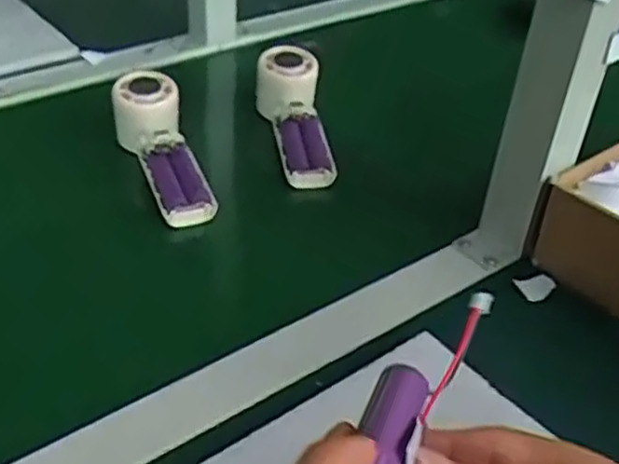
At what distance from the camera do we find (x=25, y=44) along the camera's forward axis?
80.8 centimetres

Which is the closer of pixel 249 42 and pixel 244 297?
pixel 244 297

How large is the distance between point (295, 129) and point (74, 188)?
0.722 ft

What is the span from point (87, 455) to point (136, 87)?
0.343m

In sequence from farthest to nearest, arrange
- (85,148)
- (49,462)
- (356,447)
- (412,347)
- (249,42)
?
(249,42), (85,148), (412,347), (49,462), (356,447)

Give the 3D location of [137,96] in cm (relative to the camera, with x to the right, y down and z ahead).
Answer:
(-14.7, -11.6, 63.0)

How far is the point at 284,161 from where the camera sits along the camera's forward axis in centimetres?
63.3

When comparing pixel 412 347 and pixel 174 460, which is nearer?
pixel 174 460

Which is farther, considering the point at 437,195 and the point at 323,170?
the point at 437,195

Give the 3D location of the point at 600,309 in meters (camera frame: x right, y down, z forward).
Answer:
(0.206, 0.055, 0.539)

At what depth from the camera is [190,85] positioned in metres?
0.849

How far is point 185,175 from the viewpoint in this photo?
1.963 feet

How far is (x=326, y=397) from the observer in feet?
1.411

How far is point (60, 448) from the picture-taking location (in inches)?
16.01

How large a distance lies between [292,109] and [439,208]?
0.273 m

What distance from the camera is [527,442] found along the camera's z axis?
272mm

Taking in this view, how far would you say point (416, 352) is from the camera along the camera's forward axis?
46.1cm

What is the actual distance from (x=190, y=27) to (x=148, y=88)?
229 mm

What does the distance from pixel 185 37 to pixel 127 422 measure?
55.5 cm

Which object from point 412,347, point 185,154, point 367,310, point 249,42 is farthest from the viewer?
point 249,42

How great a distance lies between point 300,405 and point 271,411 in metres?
0.017

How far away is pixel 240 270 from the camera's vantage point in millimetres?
625

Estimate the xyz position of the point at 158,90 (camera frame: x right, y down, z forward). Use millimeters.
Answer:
(-131, -123, 643)
